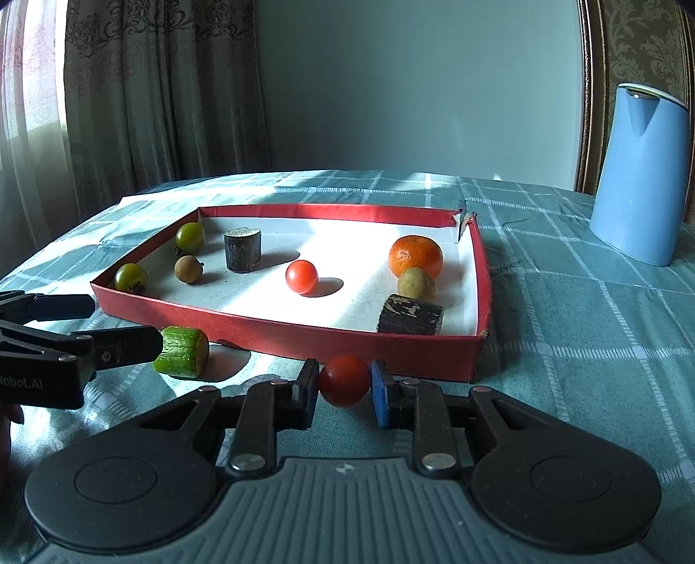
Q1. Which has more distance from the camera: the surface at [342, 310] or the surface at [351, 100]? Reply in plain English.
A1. Of the two, the surface at [351, 100] and the surface at [342, 310], the farther is the surface at [351, 100].

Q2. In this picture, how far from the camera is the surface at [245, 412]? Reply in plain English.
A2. The estimated depth of the surface at [245, 412] from the camera is 0.075 m.

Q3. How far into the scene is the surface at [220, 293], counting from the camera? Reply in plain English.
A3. In this image, the depth of the surface at [220, 293] is roughly 0.261 m.

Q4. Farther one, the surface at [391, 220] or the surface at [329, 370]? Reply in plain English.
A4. Looking at the surface at [391, 220] and the surface at [329, 370], the one further back is the surface at [391, 220].

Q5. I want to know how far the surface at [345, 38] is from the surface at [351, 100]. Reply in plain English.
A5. From the surface at [345, 38] to the surface at [351, 100] it is 0.254 m.

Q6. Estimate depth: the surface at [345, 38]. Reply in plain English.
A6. From the viewpoint of this photo, the surface at [345, 38] is 0.912 m away.

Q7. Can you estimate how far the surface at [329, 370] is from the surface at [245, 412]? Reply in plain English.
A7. The Euclidean distance from the surface at [245, 412] to the surface at [329, 370] measures 0.061 m.

